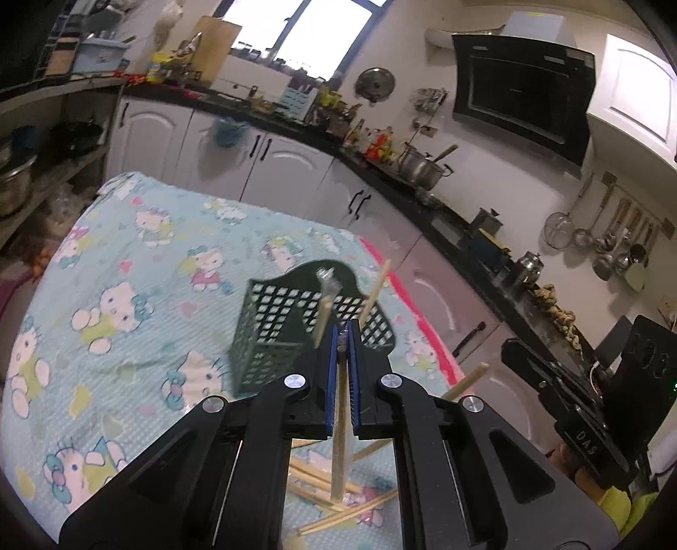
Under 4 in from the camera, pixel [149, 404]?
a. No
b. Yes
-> a.
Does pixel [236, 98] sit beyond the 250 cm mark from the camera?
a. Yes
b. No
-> b.
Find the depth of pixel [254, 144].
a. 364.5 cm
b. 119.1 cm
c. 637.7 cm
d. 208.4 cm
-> b.
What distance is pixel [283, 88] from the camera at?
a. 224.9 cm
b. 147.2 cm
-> b.
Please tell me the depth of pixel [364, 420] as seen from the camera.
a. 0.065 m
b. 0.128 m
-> a.
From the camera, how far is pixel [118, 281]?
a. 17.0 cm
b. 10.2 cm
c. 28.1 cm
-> c.
